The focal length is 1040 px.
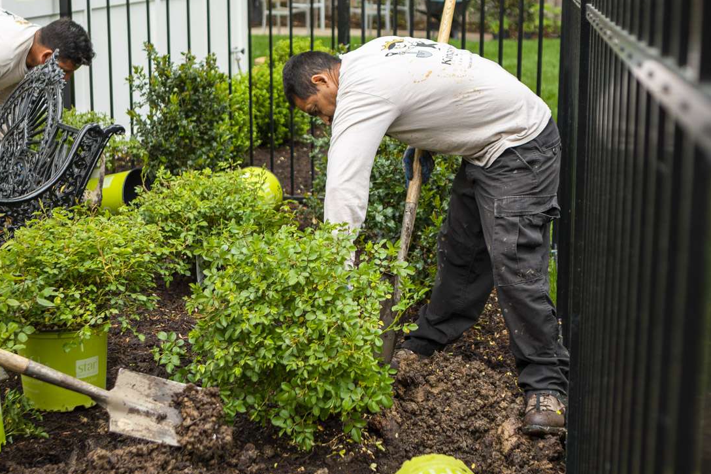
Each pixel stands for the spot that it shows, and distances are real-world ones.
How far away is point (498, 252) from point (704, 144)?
3304 millimetres

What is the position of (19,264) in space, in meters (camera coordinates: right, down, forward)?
(-1.31, 0.11, 4.03)

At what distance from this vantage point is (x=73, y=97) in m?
7.45

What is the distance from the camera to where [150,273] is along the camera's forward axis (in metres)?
4.37

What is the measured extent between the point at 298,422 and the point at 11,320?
1.11 metres

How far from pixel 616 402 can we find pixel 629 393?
7.6 inches

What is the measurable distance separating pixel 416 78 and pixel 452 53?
0.29 metres

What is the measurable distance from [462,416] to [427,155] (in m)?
1.43

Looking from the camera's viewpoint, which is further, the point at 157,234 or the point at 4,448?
the point at 157,234

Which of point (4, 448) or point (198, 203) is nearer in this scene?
point (4, 448)

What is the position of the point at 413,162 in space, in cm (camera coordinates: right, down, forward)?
(27, -34, 478)

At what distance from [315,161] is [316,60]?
201 centimetres

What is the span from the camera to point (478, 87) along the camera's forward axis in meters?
4.18

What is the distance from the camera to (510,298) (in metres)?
4.20

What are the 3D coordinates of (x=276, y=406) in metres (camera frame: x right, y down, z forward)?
(-0.29, 0.62, 3.82)

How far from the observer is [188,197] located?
5.12 m

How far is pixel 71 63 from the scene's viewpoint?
19.1ft

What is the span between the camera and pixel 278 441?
3726 mm

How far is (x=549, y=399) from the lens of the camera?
4.06 metres

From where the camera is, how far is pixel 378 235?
533 centimetres

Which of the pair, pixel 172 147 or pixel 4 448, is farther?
pixel 172 147

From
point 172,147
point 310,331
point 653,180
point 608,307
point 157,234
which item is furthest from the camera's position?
point 172,147

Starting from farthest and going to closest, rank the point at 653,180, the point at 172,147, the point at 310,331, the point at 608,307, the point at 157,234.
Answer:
the point at 172,147
the point at 157,234
the point at 310,331
the point at 608,307
the point at 653,180
